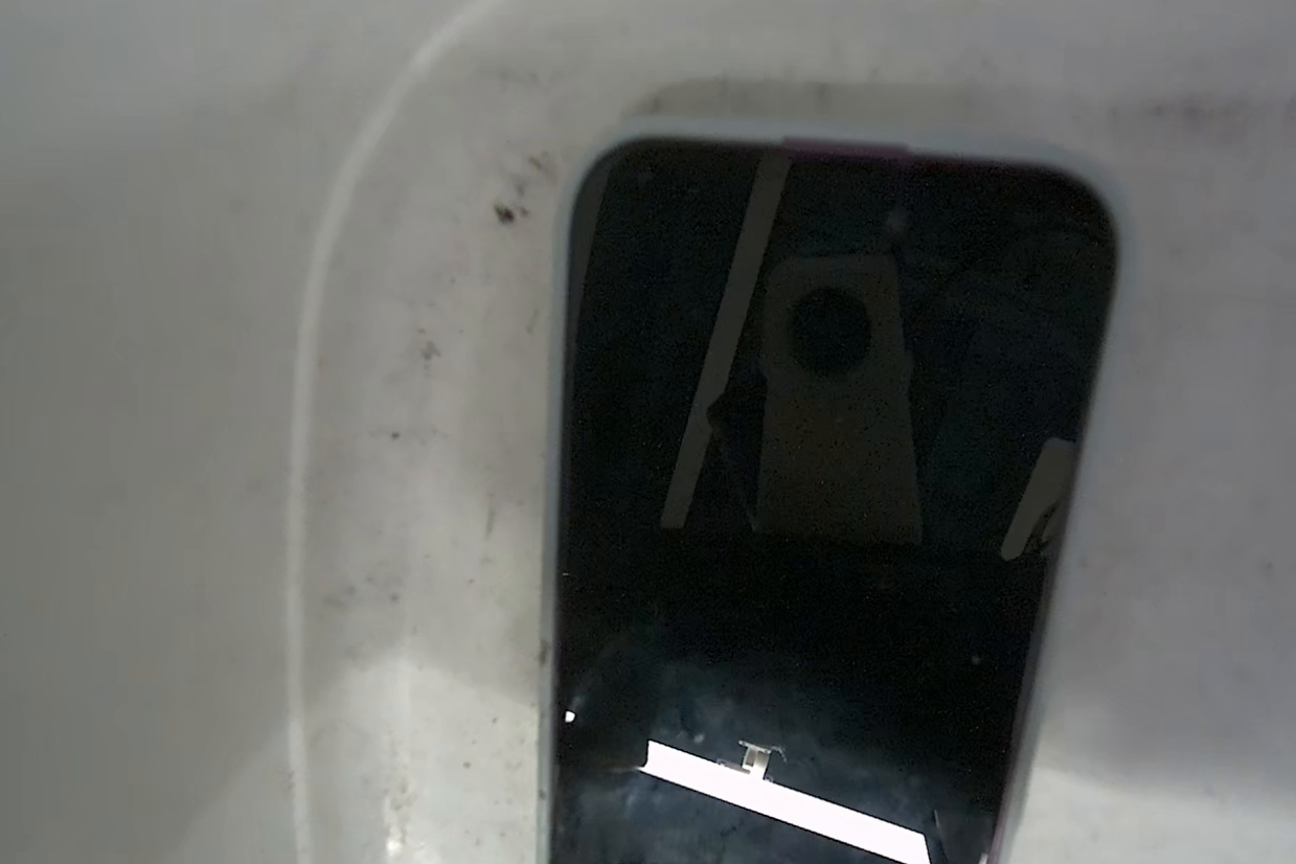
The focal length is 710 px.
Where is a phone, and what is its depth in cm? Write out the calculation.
Location: (810, 639)
Edges: (552, 566), (1031, 662)
Span in pixels = sqrt((1031 - 552)^2 + (662 - 566)^2) = 489 px
True span ≈ 7.7 cm
Depth = focal length * true span / span in pixels = 710 * 7.7 / 489 = 11.2 cm
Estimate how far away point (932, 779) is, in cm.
11.3
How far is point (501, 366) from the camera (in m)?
0.111
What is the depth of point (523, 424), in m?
0.113
